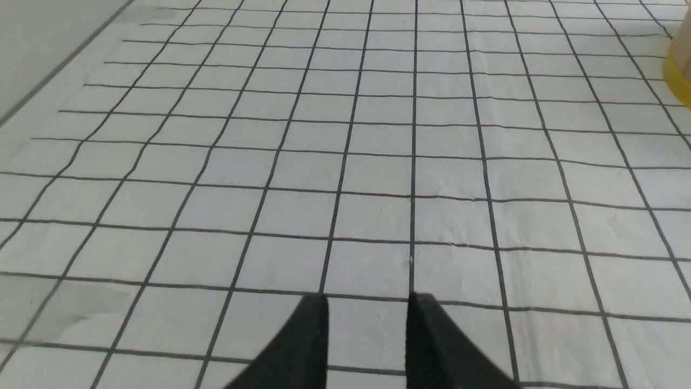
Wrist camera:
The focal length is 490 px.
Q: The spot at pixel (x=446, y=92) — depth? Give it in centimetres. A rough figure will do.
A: Its depth is about 40 cm.
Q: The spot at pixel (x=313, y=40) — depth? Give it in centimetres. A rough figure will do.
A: Its depth is about 47 cm.
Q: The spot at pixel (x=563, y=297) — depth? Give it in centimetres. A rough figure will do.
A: Its depth is about 26 cm.
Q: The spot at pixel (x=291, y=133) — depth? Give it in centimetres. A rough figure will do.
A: Its depth is about 36 cm.
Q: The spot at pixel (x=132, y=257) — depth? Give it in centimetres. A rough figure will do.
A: Its depth is about 28 cm.
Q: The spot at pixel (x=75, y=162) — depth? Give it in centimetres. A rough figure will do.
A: Its depth is about 34 cm.
